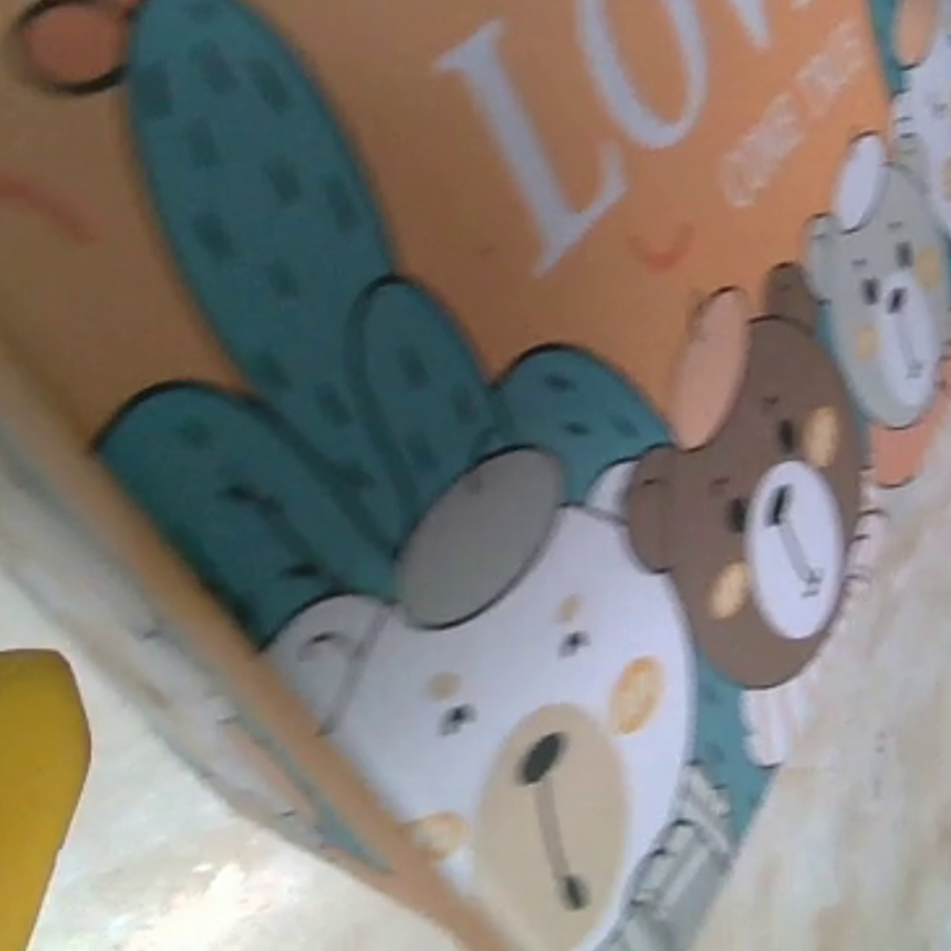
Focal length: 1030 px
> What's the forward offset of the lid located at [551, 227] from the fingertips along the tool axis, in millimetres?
32 millimetres more.
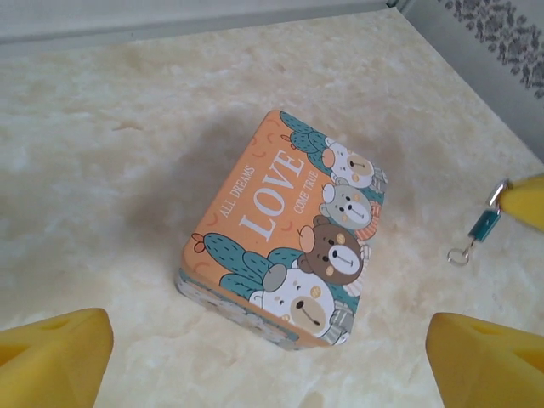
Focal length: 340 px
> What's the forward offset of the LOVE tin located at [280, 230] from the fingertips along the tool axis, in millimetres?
148 millimetres more.
